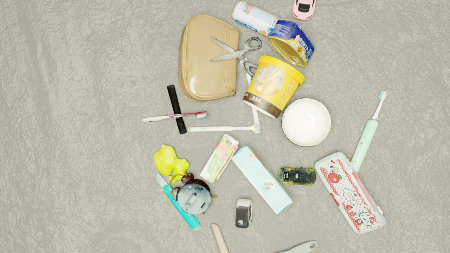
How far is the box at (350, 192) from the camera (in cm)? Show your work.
Edge pixels: (326, 156), (373, 230)
True size across the line of sight: about 20.7 cm
Size in the image = sqrt((373 - 326)^2 + (230 - 156)^2) = 88 px
Focal length: about 320 px
Distance = focal length * true size / size in the image = 320 * 20.7 / 88 = 75.3 cm
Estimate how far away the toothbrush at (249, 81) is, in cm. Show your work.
Edge pixels: (243, 59), (258, 122)
True size across the line of sight: about 16.6 cm
Size in the image = sqrt((258 - 243)^2 + (122 - 59)^2) = 65 px
Distance = focal length * true size / size in the image = 320 * 16.6 / 65 = 81.7 cm
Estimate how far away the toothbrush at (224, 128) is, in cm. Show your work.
Edge pixels: (188, 128), (260, 128)
True size across the line of sight: about 18.4 cm
Size in the image = 260 - 188 = 72 px
Distance = focal length * true size / size in the image = 320 * 18.4 / 72 = 81.8 cm
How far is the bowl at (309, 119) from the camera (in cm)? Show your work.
Edge pixels: (281, 122), (331, 122)
True size across the line of sight: about 12.1 cm
Size in the image = 331 - 281 = 50 px
Distance = focal length * true size / size in the image = 320 * 12.1 / 50 = 77.4 cm
